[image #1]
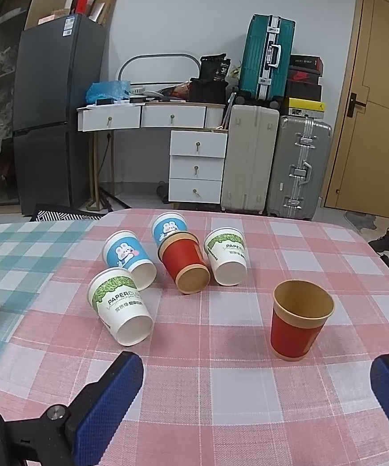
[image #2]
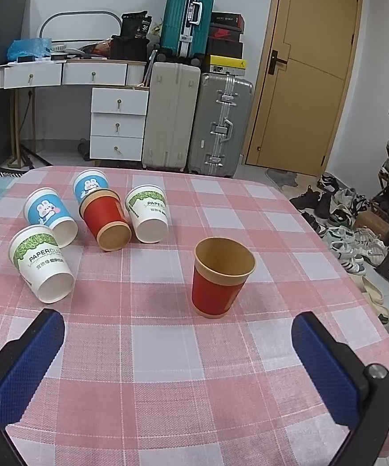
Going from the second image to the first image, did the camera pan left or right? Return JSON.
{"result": "left"}

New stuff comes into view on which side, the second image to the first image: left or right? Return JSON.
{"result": "left"}

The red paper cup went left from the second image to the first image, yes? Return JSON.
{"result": "no"}

